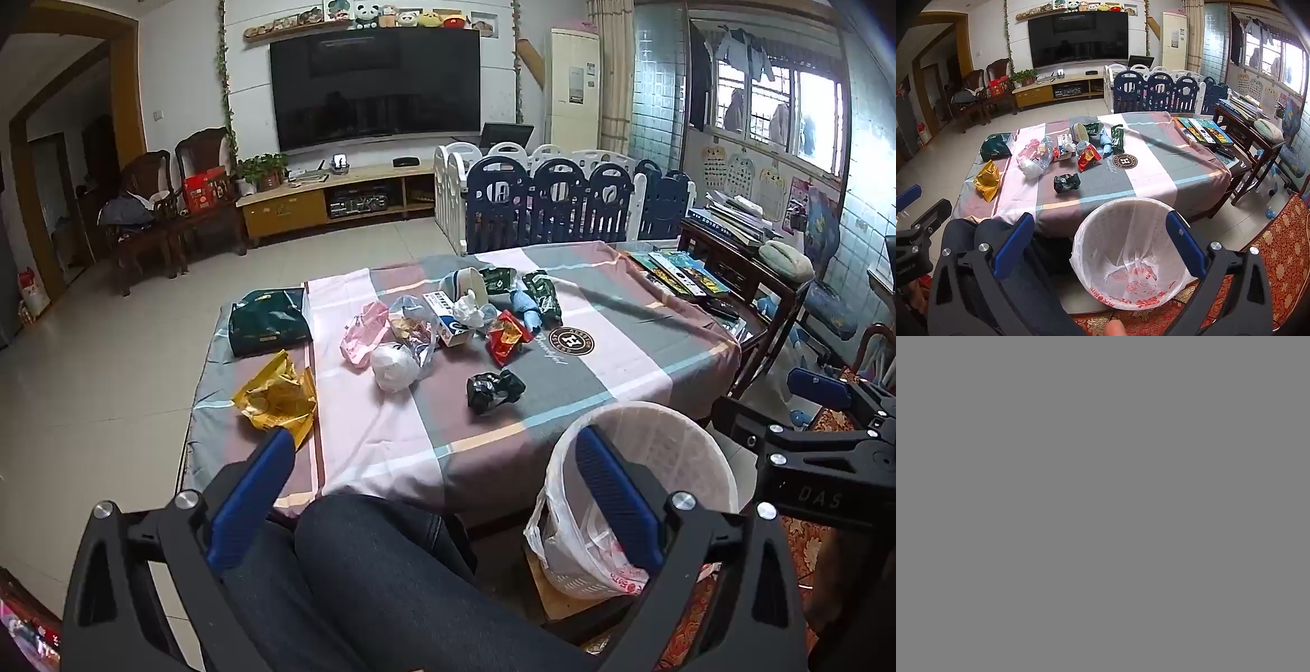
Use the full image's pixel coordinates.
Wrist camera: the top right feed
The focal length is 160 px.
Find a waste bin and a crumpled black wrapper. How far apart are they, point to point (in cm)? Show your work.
Waste bin: at (1124, 248), depth ≈ 46.3 cm
Crumpled black wrapper: at (1067, 183), depth ≈ 42.5 cm
Difference in the image plane ≈ 27.3 cm
Depth difference = 46.3 - 42.5 = 3.8 cm
Straight-line distance = √(difference in the image plane² + depth difference²) = √(27.3² + 3.8²) = 27.6 cm
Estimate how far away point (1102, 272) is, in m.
0.43
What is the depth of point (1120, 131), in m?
0.61
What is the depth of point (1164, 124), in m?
0.73
